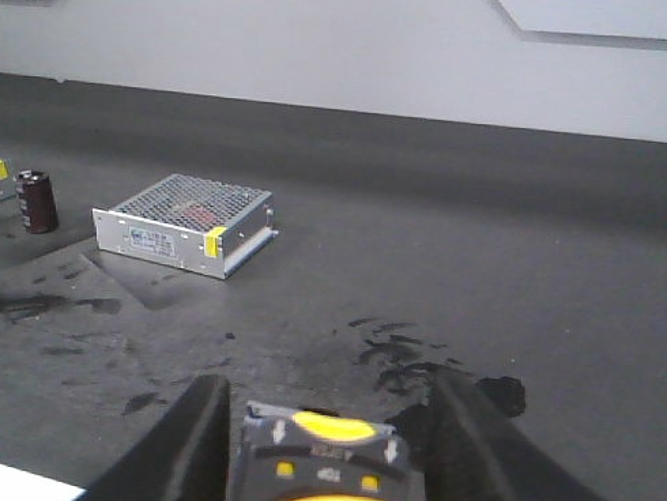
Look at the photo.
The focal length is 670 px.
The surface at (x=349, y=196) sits 71.2cm from the camera.
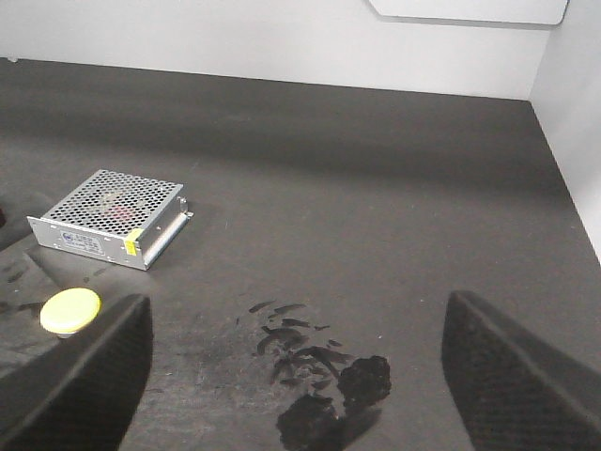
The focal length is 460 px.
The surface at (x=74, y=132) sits 69.7cm from the camera.
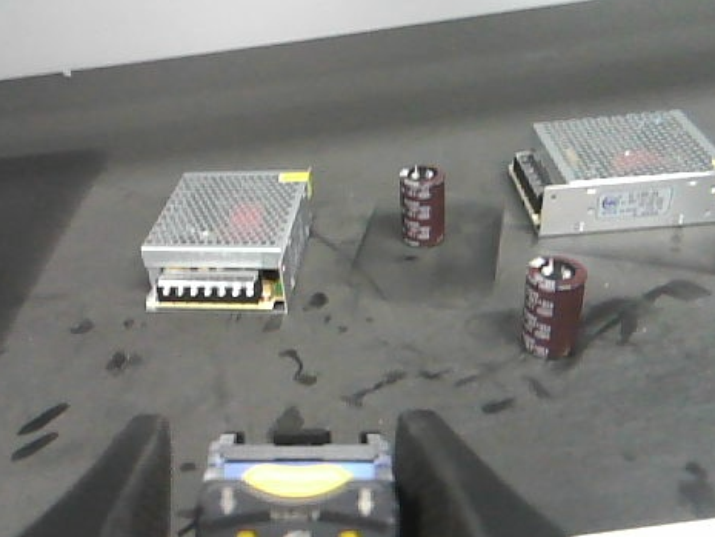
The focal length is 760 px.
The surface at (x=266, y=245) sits 48.4cm from the camera.
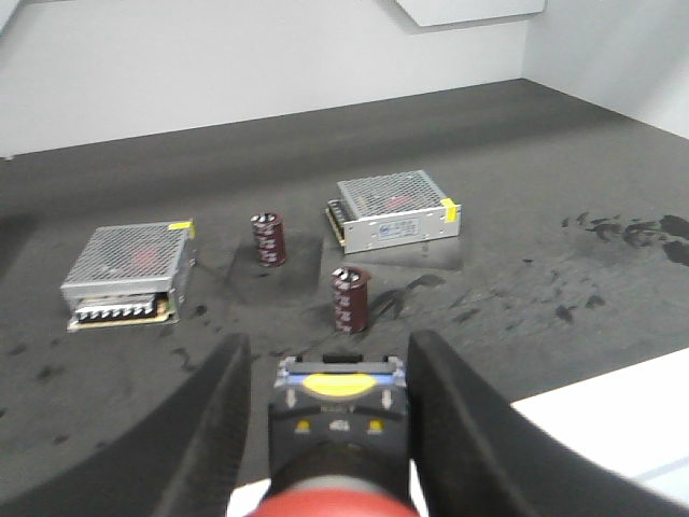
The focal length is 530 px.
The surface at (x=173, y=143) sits 90.1cm from the camera.
